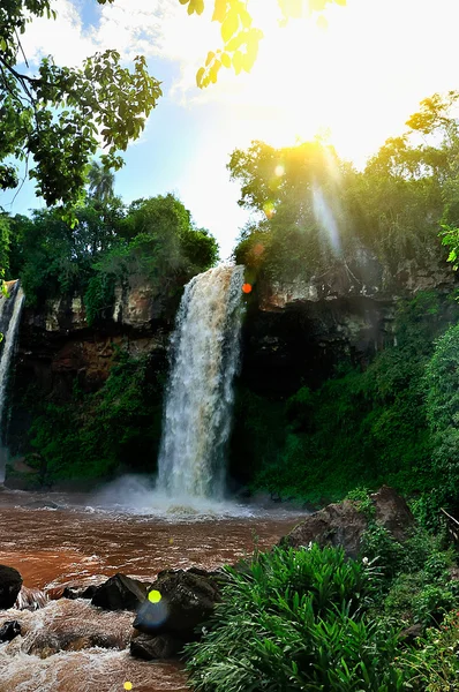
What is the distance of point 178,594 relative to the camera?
207 inches

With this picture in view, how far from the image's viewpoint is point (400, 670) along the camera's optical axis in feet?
10.9

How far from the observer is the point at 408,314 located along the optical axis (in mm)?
15258

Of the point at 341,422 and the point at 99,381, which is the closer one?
the point at 341,422

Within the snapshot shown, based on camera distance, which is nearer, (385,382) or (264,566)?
(264,566)

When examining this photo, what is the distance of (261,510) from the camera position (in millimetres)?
15758

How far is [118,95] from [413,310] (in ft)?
40.5

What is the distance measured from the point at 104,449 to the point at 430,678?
18.2 metres

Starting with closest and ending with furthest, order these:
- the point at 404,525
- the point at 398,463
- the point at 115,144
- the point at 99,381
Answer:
1. the point at 115,144
2. the point at 404,525
3. the point at 398,463
4. the point at 99,381

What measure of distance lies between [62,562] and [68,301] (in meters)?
14.9

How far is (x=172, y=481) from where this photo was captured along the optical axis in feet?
57.9

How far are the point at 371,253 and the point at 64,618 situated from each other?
13743mm

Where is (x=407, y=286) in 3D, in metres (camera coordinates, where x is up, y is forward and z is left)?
(1.91, 15.41, -5.73)

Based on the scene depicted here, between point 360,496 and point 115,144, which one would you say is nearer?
point 115,144

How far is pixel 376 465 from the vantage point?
1484cm

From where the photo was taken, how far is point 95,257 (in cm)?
2255

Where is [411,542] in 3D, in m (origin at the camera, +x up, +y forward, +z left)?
(-2.36, 5.77, -2.18)

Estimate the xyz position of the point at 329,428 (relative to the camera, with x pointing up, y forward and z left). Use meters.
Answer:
(-2.92, 16.97, -3.53)

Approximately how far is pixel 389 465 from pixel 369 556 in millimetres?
9301

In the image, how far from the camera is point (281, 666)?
3.46 m

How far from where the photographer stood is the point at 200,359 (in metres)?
18.4

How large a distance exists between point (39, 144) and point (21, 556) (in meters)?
7.42

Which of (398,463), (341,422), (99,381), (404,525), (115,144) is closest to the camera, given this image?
(115,144)
